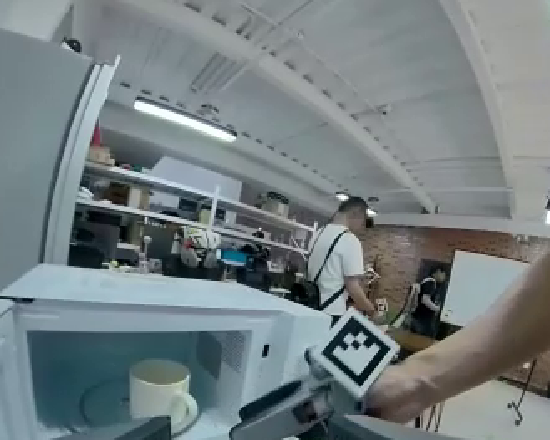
more remote of the spot at (132, 178) and the spot at (301, 181)	the spot at (301, 181)
the cream cup distance to camera	0.26 meters
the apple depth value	apple not found
